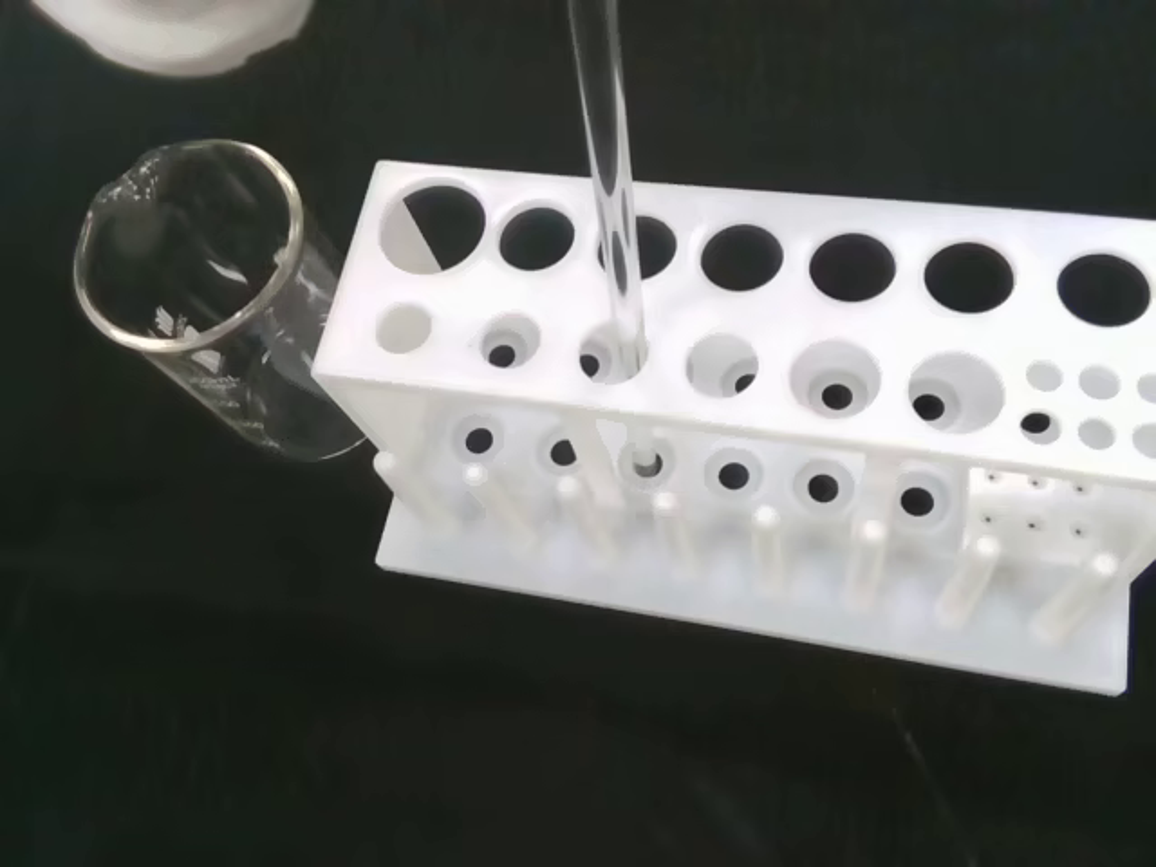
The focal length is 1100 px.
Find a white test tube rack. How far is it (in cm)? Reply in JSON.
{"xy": [905, 425], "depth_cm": 26.4}
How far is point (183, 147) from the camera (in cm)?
32.8
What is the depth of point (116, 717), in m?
0.36
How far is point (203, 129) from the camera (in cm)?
45.4
